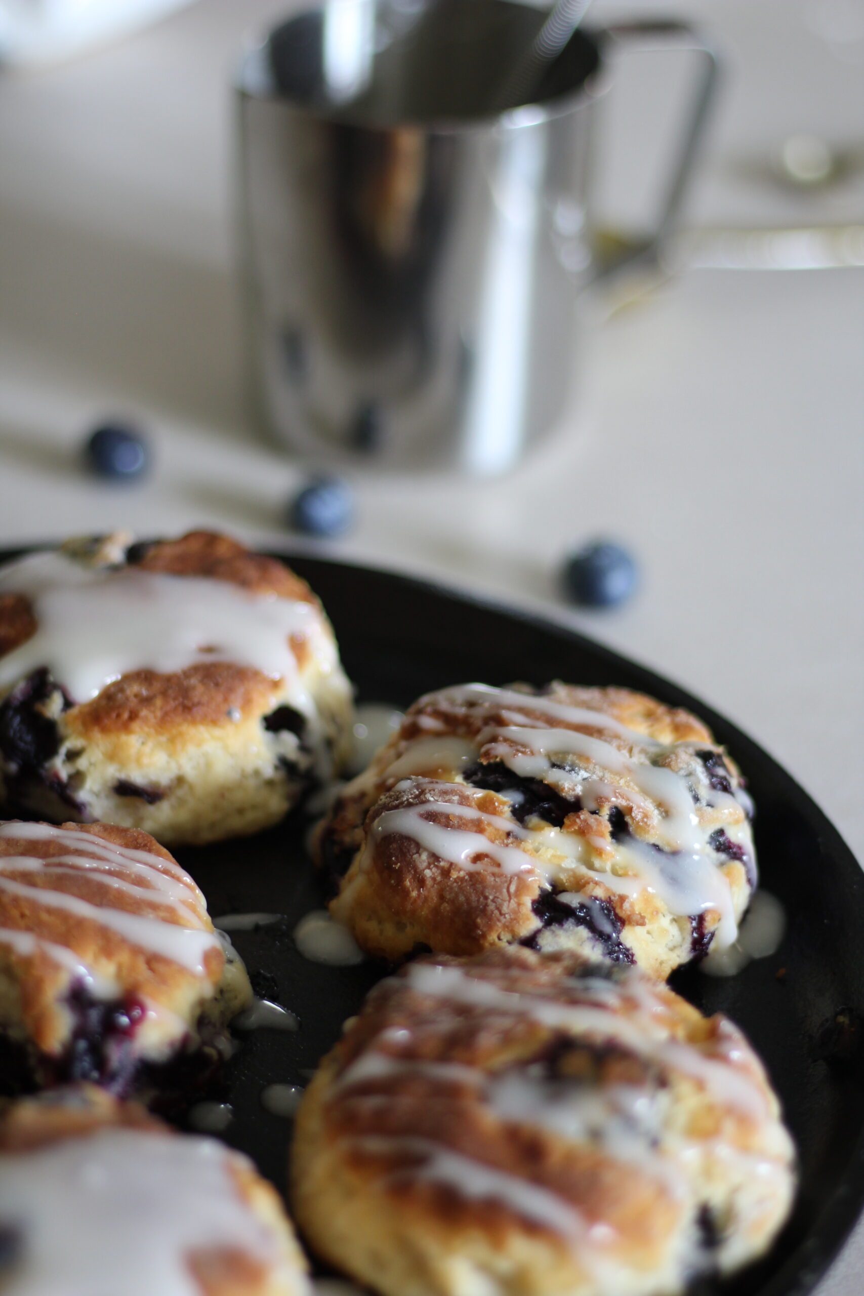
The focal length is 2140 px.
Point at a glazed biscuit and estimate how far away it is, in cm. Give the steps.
Pixel: (544, 831)
Edges: (319, 831), (750, 835)
Apparent span = √((750 − 319)² + (835 − 831)²) = 431 px
Physical span ≈ 6.7 cm
Distance = focal length × physical span / apparent span = 2140 × 6.7 / 431 = 33.3 cm
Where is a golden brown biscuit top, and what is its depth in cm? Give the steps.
Pixel: (544, 1099)
Edges: (327, 1072), (785, 1134)
Apparent span = √((785 − 327)² + (1134 − 1072)²) = 462 px
Physical span ≈ 6.1 cm
Distance = focal length × physical span / apparent span = 2140 × 6.1 / 462 = 28.3 cm
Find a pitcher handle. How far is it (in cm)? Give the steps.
Pixel: (692, 130)
Edges: (648, 259), (682, 21)
Apparent span = √((682 − 648)² + (259 − 21)²) = 240 px
Physical span ≈ 5.8 cm
Distance = focal length × physical span / apparent span = 2140 × 5.8 / 240 = 51.7 cm
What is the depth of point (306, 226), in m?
0.46
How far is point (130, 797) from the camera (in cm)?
35.1
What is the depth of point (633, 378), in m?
0.55
